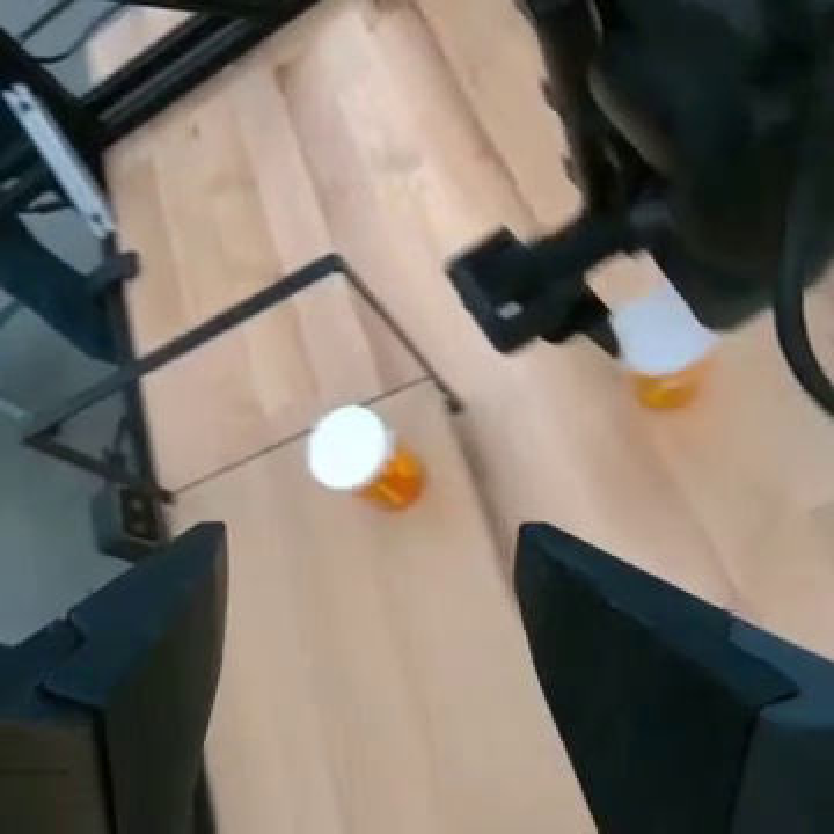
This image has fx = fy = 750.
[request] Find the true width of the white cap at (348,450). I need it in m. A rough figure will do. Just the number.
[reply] 0.04
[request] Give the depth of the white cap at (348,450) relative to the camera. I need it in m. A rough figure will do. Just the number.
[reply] 0.39
